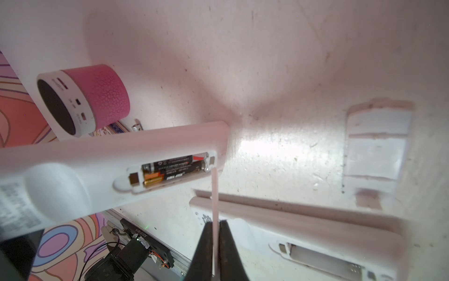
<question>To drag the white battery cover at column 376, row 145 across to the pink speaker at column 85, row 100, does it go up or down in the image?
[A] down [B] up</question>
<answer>[B] up</answer>
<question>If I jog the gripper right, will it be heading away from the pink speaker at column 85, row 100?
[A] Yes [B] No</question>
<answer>[A] Yes</answer>
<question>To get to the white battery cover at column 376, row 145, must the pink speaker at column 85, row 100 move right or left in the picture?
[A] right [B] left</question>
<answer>[A] right</answer>
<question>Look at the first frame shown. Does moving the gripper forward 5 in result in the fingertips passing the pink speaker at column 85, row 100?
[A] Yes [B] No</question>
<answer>[A] Yes</answer>
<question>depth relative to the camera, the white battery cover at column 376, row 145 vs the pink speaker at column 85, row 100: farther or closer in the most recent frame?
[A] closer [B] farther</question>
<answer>[A] closer</answer>
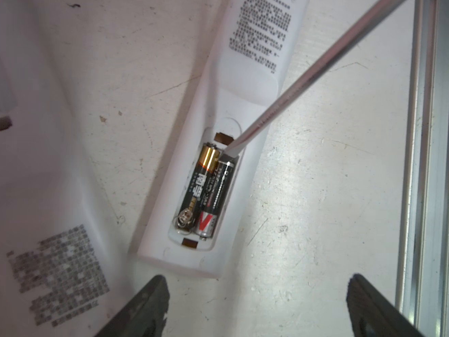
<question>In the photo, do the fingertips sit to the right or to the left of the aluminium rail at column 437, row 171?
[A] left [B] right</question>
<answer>[A] left</answer>
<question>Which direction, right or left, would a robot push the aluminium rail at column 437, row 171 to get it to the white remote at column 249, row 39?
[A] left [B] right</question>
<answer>[A] left</answer>
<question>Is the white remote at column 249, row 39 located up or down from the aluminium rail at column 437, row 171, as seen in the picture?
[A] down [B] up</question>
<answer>[B] up</answer>
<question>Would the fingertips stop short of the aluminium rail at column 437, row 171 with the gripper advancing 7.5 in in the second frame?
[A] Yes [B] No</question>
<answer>[B] No</answer>
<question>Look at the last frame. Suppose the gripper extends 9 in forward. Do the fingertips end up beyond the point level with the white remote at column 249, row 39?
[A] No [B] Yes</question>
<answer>[B] Yes</answer>
